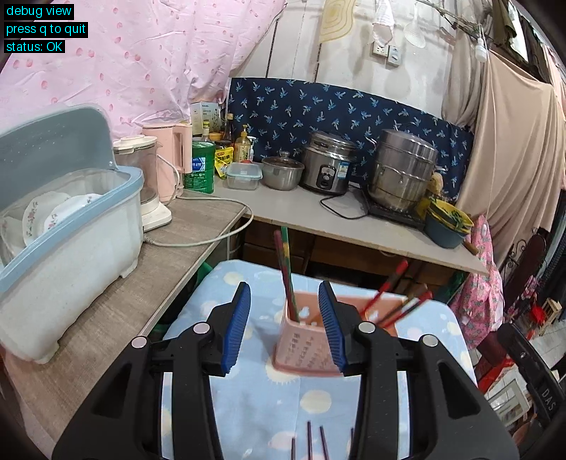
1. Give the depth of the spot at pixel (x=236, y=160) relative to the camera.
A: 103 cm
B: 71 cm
A
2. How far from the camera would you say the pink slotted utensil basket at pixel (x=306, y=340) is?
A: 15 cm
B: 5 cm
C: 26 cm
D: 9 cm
C
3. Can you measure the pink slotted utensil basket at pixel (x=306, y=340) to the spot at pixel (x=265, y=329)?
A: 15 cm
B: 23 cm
A
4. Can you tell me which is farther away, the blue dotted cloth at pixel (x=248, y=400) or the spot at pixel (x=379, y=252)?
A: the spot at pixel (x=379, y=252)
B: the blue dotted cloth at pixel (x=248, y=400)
A
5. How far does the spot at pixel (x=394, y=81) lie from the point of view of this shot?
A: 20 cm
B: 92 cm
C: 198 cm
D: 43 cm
B
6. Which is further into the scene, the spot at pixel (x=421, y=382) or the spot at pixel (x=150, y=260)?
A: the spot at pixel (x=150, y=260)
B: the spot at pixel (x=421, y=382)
A
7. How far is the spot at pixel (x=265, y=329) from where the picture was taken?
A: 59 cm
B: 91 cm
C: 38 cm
C
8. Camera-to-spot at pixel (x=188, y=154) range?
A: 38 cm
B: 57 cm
B
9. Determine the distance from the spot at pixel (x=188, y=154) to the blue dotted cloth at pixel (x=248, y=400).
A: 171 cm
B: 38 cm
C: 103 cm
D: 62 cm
D
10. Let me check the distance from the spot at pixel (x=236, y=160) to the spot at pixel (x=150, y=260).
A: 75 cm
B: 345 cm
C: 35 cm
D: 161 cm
A
